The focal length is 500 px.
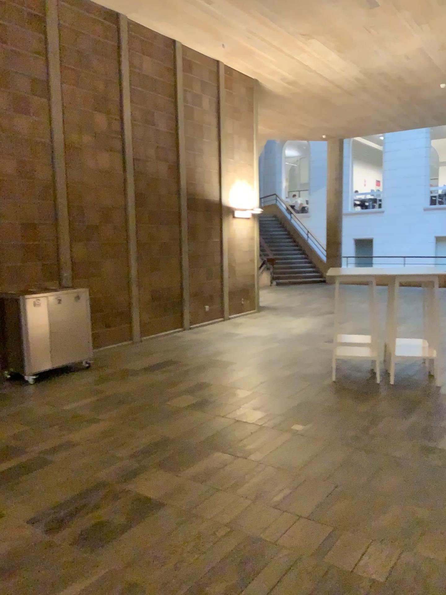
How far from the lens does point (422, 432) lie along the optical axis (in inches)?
154

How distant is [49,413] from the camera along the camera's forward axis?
4496 millimetres

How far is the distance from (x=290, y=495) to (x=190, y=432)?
1216 millimetres

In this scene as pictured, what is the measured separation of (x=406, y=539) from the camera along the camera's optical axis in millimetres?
2562

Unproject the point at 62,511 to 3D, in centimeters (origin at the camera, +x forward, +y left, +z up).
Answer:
(289, 94, -125)

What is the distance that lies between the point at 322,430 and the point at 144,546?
1.90 metres

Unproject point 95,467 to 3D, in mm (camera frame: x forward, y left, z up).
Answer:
(3443, 891, -1186)

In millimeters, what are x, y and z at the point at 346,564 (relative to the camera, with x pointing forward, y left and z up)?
(2377, -584, -1285)

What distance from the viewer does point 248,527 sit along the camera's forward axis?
270 cm

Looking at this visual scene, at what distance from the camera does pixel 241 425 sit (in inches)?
163

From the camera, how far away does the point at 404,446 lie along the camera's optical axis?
3.66m

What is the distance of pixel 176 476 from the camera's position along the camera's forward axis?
3291mm

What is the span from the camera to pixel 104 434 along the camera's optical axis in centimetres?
401

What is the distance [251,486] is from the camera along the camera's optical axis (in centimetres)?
315

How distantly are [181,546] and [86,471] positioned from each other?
1.10 m
